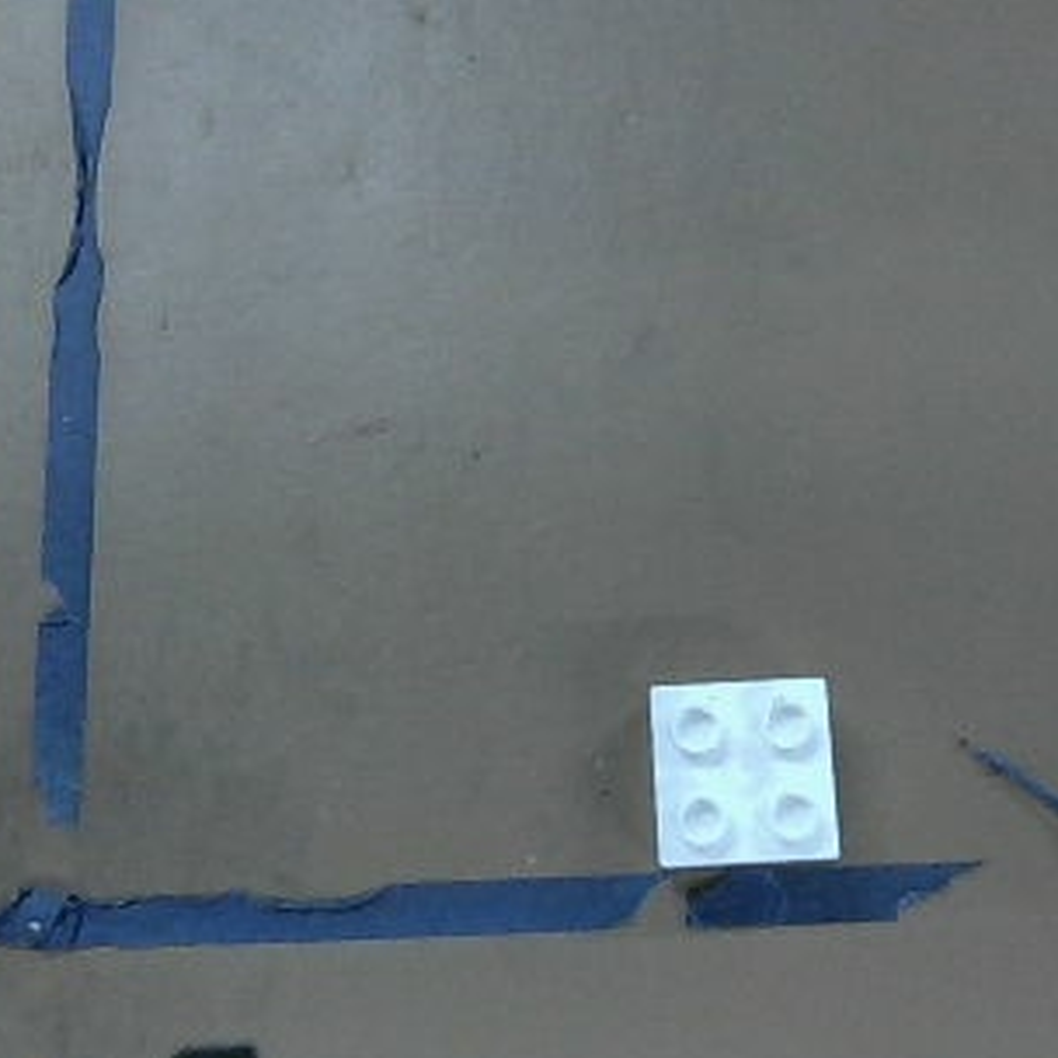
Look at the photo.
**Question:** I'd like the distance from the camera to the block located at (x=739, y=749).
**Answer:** 28.2 cm

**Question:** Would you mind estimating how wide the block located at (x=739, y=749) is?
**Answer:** 3.1 cm

